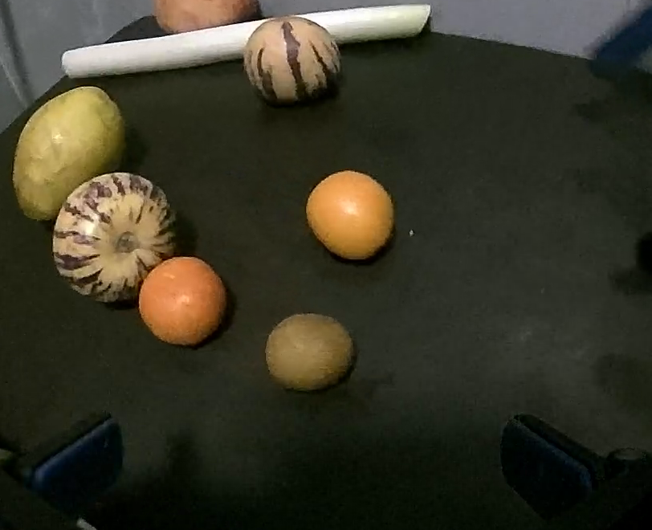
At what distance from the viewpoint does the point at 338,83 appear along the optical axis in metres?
0.334

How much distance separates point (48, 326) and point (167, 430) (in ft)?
0.274

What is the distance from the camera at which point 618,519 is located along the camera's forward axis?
0.077 m

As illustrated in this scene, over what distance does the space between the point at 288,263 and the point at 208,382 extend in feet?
0.204

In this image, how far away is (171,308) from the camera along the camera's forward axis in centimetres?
21.1

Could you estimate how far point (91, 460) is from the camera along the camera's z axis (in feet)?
0.387

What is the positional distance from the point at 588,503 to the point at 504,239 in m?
0.171

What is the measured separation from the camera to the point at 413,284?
235 mm

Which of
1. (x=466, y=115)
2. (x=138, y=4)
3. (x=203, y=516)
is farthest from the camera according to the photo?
(x=138, y=4)

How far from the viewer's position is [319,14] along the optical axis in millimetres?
348

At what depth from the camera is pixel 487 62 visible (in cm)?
33.3

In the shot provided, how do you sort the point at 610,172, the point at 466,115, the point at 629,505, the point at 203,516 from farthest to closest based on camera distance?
the point at 466,115 > the point at 610,172 > the point at 203,516 > the point at 629,505

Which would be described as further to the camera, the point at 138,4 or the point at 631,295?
the point at 138,4

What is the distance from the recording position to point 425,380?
207 millimetres

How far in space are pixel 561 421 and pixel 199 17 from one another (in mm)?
320

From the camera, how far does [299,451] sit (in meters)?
0.196

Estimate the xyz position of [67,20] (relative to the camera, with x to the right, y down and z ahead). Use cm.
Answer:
(-24.5, -23.5, 49.7)

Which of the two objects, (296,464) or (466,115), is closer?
(296,464)

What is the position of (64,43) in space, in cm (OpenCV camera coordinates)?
(-26.0, -22.2, 52.6)

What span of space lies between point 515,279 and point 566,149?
8.9 centimetres

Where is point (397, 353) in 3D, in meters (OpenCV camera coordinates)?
(0.026, 0.032, 0.216)

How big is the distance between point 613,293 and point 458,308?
64 millimetres

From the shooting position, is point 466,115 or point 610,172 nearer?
point 610,172
